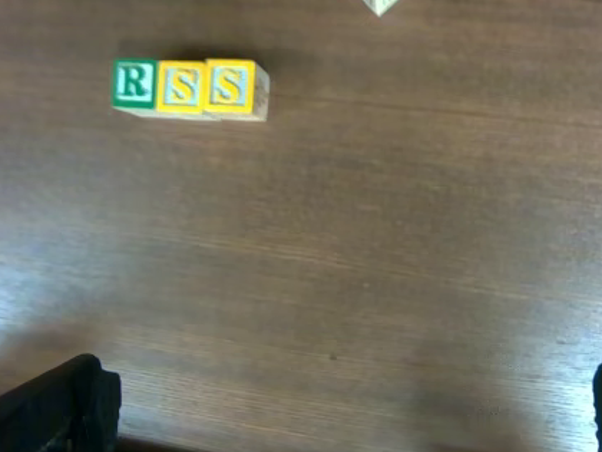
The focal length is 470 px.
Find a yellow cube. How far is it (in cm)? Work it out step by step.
Location: (240, 79)
Endpoints: (236, 119), (238, 60)
Apparent size = √((238 − 236)² + (119 − 60)²) = 59 px
True size ≈ 3.4 cm
Depth = focal length × true size / apparent size = 470 × 3.4 / 59 = 27.1 cm
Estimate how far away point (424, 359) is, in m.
0.294
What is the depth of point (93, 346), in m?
0.328
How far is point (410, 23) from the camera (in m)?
0.288
